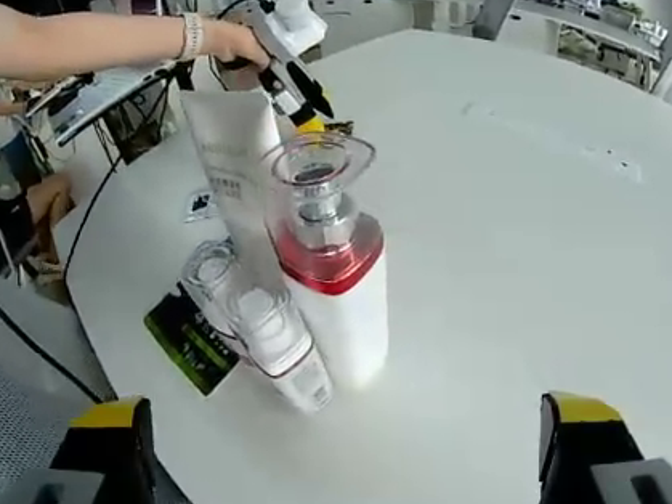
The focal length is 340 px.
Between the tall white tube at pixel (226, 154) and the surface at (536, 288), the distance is 10 inches.
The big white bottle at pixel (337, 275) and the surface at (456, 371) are 5 inches apart.
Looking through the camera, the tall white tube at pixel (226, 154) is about 5 inches away.
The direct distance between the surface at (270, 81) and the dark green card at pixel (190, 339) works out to 12 inches.
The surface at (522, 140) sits 16 inches from the camera.
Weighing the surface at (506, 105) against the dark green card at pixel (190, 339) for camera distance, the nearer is the dark green card at pixel (190, 339).
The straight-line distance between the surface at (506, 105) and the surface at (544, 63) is 16 inches.
